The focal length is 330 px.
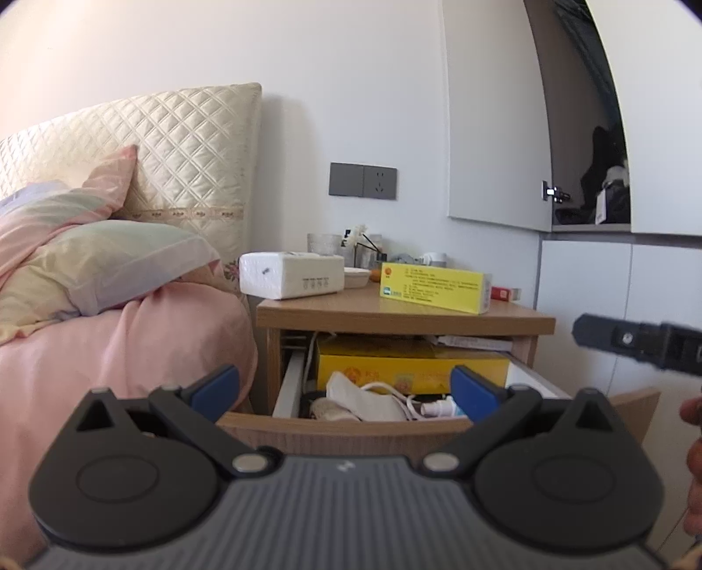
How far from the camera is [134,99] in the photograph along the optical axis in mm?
598

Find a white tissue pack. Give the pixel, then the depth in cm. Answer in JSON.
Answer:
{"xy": [290, 275], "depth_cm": 40.8}

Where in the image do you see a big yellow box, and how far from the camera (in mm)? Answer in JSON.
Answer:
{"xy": [407, 366], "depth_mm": 397}

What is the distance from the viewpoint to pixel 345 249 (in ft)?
2.509

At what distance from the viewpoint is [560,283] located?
770 millimetres

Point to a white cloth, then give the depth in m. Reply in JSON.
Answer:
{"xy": [363, 397], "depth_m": 0.355}

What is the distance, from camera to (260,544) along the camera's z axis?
0.037 meters

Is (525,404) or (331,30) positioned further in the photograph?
(331,30)

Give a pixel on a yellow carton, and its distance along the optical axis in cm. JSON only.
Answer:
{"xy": [434, 287], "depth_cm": 43.0}

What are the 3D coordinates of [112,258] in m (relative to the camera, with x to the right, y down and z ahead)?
(-0.298, -0.042, 0.330)

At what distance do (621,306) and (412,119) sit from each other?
2.336 ft

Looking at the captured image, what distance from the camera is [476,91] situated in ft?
2.485

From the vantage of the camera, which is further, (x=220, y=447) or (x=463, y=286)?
(x=463, y=286)

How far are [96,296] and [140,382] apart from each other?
16.2cm

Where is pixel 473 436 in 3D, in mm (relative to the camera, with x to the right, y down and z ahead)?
(30, 34, 68)

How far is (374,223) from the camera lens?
81.9 cm

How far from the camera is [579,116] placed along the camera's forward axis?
778 millimetres

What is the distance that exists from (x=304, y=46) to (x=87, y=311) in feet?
2.804

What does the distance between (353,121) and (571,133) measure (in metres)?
0.730

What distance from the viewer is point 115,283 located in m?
0.333

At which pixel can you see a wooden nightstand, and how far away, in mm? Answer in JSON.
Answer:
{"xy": [403, 314], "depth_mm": 377}
